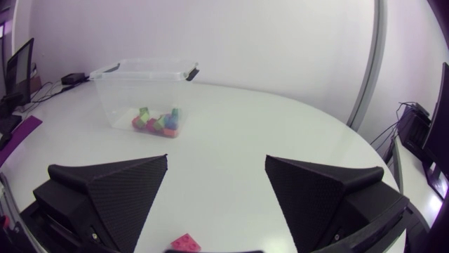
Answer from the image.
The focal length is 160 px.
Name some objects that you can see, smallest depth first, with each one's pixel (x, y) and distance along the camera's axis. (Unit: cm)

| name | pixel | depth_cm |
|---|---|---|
| colorful toy block | [186, 243] | 17.4 |
| clear plastic bin | [137, 95] | 34.2 |
| colorful toy block | [159, 124] | 39.0 |
| colorful toy block | [149, 124] | 39.3 |
| colorful toy block | [168, 132] | 40.3 |

